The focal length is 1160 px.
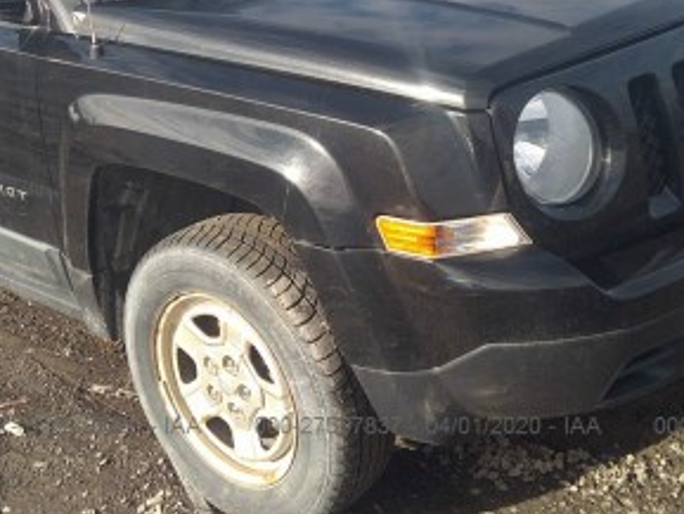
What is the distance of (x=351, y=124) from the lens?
247 centimetres

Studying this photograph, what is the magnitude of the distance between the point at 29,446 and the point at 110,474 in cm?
34

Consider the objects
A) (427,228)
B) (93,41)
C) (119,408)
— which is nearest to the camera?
(427,228)

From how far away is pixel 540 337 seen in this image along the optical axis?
2514mm

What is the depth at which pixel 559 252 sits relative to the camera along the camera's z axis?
8.31 feet

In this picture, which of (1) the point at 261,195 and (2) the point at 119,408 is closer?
(1) the point at 261,195

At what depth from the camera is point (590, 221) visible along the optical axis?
2574 millimetres

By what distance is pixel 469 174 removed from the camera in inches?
96.5

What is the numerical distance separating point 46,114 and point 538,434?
5.46 ft

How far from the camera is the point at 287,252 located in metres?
2.76

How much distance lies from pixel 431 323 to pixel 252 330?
535mm

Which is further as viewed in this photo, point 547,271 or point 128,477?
point 128,477

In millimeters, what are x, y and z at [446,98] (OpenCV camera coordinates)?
(218, -333, 2443)

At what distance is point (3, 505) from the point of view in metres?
3.32

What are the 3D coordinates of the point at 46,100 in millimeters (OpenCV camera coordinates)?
(-811, -426, 3112)

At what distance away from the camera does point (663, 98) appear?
269 cm

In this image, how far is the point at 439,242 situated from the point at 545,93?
1.32 ft

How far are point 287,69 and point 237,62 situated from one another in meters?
0.15

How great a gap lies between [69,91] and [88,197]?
294 millimetres

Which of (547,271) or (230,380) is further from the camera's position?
(230,380)

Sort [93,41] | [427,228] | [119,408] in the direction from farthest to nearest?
[119,408]
[93,41]
[427,228]

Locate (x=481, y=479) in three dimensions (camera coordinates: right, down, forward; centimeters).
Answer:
(38, 60, 329)

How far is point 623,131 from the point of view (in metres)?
2.60
